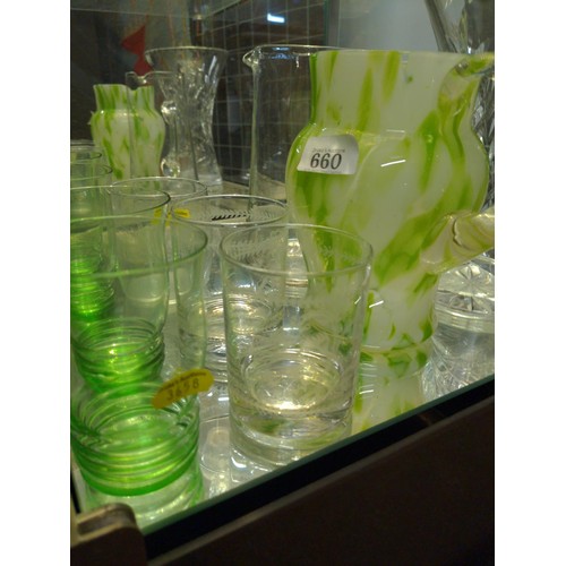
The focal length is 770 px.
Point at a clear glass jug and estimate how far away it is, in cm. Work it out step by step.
Location: (277, 111)
Edge pixels: (266, 196), (285, 45)
Size in the image = sqrt((285 - 266)^2 + (196 - 45)^2) = 152 px
Actual size ≈ 12.4 cm
Depth = focal length * actual size / size in the image = 770 * 12.4 / 152 = 62.8 cm
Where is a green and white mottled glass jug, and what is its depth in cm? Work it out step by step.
Location: (394, 196)
Edge pixels: (394, 53), (397, 413)
Size in the image = sqrt((397 - 394)^2 + (413 - 53)^2) = 360 px
Actual size ≈ 20.2 cm
Depth = focal length * actual size / size in the image = 770 * 20.2 / 360 = 43.2 cm
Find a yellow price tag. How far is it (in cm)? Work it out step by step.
Location: (182, 386)
Edge pixels: (152, 401), (211, 374)
Size in the image = sqrt((211 - 152)^2 + (401 - 374)^2) = 65 px
Actual size ≈ 3.1 cm
Depth = focal length * actual size / size in the image = 770 * 3.1 / 65 = 36.7 cm
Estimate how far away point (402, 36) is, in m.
0.77
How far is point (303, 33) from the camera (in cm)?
89.0
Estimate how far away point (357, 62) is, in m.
0.42
